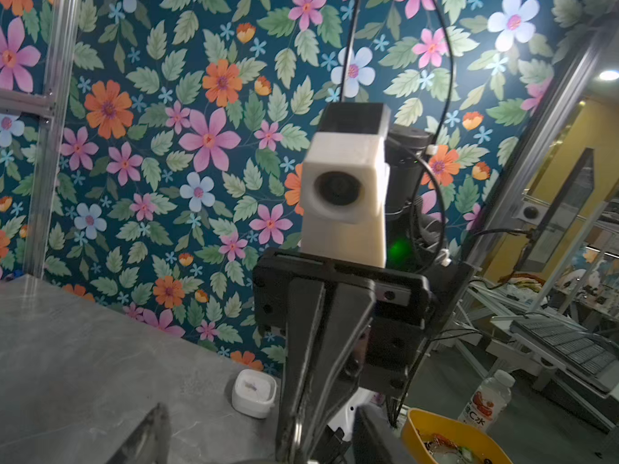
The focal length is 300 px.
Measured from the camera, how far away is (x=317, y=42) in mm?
665

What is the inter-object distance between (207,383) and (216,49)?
68.4cm

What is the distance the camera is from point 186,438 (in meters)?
0.500

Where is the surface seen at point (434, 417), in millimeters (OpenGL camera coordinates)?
(295, -421, -766)

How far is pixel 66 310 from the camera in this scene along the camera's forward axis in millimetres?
628

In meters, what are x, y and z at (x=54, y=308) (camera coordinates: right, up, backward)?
(-0.594, -0.165, -0.619)

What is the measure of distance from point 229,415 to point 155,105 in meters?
0.658

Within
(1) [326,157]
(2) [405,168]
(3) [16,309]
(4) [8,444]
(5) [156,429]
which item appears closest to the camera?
(5) [156,429]

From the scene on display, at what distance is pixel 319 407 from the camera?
0.421 feet

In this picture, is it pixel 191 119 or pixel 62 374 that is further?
pixel 191 119

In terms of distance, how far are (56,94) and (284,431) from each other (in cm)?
85.5

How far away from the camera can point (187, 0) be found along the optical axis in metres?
0.636

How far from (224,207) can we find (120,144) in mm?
288

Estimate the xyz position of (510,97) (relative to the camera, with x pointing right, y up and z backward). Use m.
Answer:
(0.400, 0.253, -0.706)

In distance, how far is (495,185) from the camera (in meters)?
0.741

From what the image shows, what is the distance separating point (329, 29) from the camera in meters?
0.661

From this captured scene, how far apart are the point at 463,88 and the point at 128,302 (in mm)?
930

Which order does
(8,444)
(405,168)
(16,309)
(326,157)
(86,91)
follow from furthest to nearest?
(86,91) > (16,309) > (8,444) > (405,168) > (326,157)

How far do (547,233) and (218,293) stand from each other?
2.303 ft

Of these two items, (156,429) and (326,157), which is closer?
(156,429)

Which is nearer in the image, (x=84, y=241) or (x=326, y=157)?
(x=326, y=157)

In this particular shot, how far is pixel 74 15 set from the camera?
62.5 centimetres

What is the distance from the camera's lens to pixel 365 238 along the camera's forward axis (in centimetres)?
17.5
